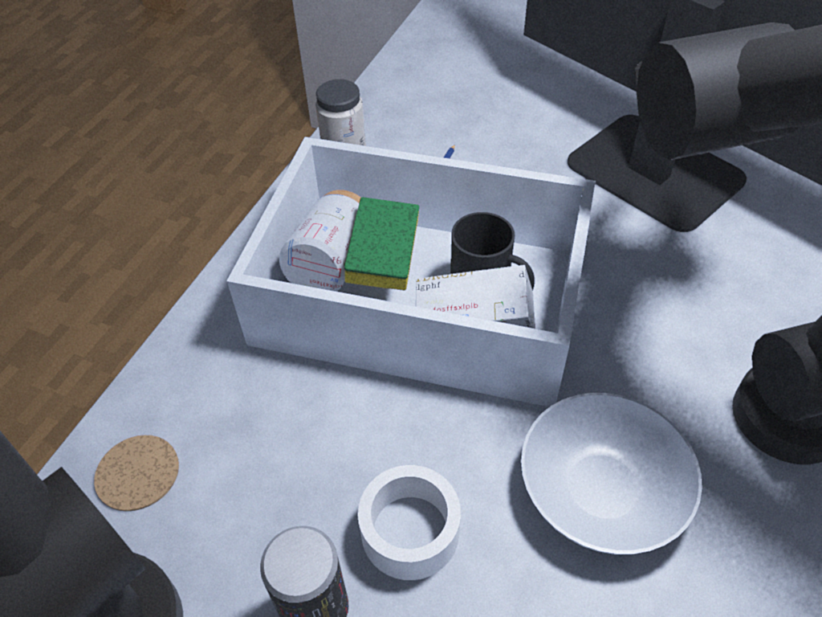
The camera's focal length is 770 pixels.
Compute the depth difference, the bowl at pixel column 611, row 473 minus the can at pixel column 304, row 574. In inches, please.
=> Roughly 7.1 inches
Give the depth of the coaster at pixel column 136, row 472 relative to the camera. In inches, please.
=> Roughly 32.8 inches
Depth check: which is nearer the camera, the point at column 335, row 6 or the sponge at pixel column 382, row 243?
=> The sponge at pixel column 382, row 243
